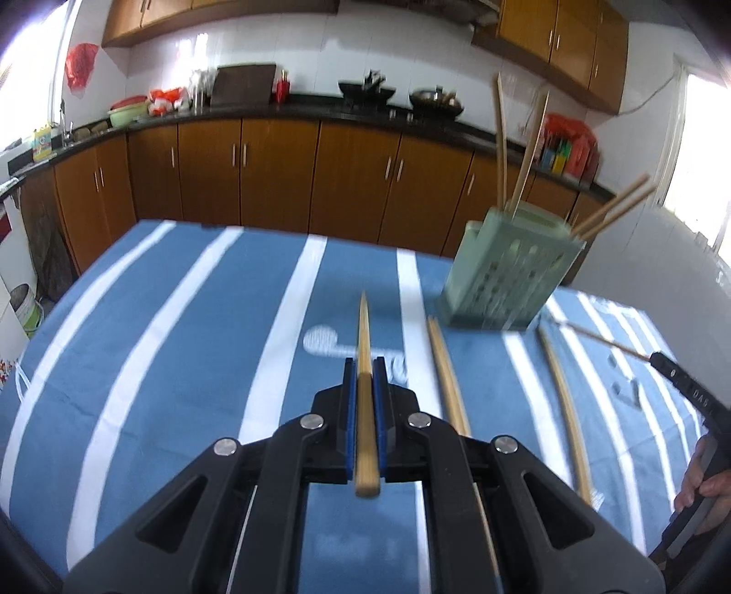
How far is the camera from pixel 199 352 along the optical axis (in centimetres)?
22.4

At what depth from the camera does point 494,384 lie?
0.258 meters

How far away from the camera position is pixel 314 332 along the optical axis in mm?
273

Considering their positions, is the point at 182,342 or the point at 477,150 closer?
the point at 182,342

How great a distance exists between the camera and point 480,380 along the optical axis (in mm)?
260

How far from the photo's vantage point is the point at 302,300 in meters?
0.306

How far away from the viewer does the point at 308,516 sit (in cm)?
14.2

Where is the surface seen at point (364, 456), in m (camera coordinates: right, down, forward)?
(0.000, 0.046, 0.072)

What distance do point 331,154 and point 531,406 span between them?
1294mm

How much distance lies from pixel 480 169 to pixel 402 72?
848 mm

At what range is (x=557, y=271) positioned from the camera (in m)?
0.265

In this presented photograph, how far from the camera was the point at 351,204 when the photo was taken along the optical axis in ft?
4.532

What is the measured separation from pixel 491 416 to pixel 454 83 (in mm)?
1973

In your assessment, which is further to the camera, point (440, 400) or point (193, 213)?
point (193, 213)

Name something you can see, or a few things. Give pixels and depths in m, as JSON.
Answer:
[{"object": "striped tablecloth", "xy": [182, 329], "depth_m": 0.238}]

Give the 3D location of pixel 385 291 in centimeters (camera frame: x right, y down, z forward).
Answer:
(2.6, -0.8, 34.4)

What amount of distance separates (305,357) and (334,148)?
121.1 cm

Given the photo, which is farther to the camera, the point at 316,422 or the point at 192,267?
the point at 192,267
